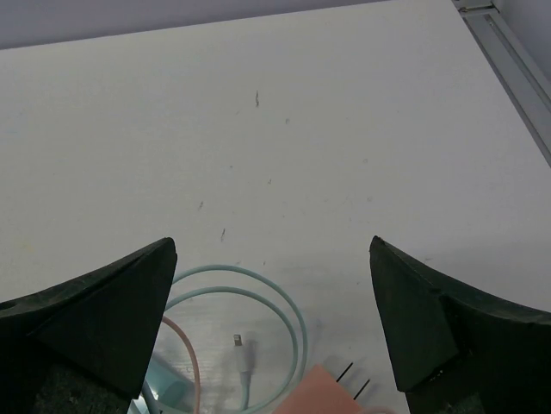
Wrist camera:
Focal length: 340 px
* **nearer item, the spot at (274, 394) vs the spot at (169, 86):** spot at (274, 394)
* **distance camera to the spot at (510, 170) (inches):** 10.8
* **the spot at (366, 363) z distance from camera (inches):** 8.2
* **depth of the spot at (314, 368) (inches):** 7.5
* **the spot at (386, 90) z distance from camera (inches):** 13.4
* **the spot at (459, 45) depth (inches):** 14.5
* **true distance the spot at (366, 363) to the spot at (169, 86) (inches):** 13.5
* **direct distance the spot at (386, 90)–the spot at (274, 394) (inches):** 11.5
